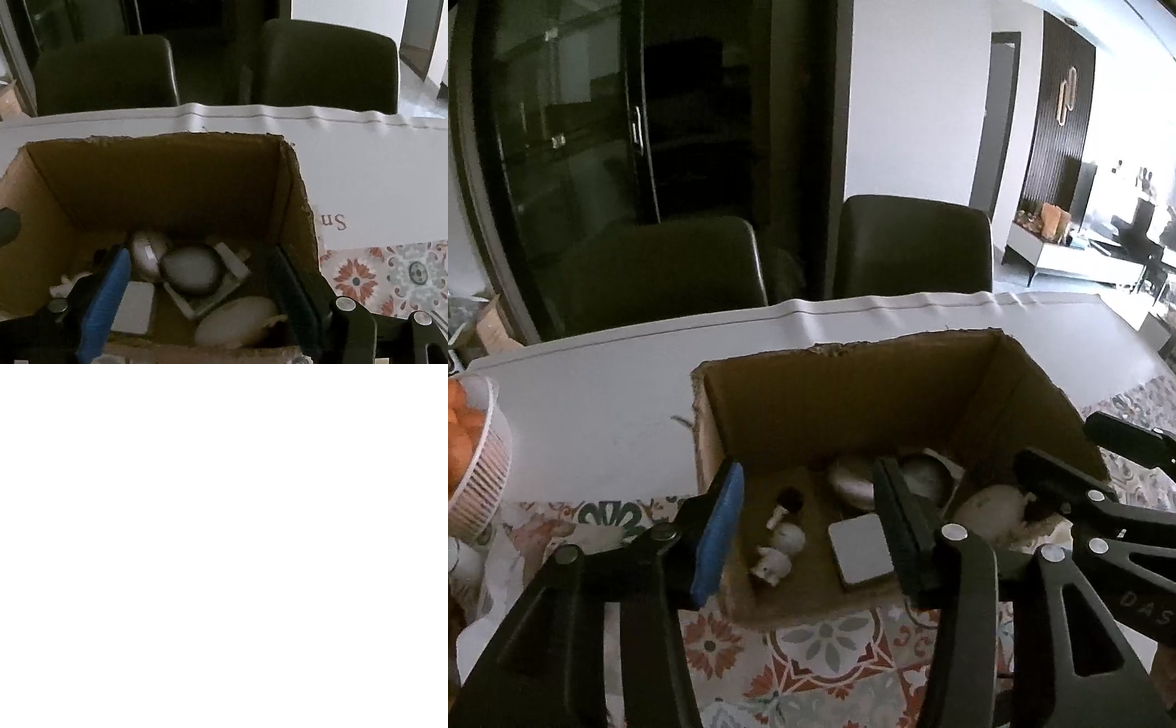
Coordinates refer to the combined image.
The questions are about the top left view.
Depth-wise, the patterned bench at <424, 283> exceeds the spot at pixel <31, 274> by 5.1 centimetres.
Looking through the camera, the spot at pixel <195, 39> is about 136.2 centimetres away.
The vector from the spot at pixel <387, 333> to the patterned bench at <424, 283> has a length of 28.1 centimetres.
The distance of the spot at pixel <84, 76> from the spot at pixel <87, 190> is about 40.8 centimetres.
From the lens, the spot at pixel <87, 190> is about 24.7 centimetres away.
Along the camera's viewing axis, the spot at pixel <84, 76> is 53.0 centimetres out.
Looking through the camera, the spot at pixel <393, 102> is about 59.9 centimetres away.
For the spot at pixel <259, 217> versus the spot at pixel <387, 333>, closer to the camera is the spot at pixel <387, 333>.
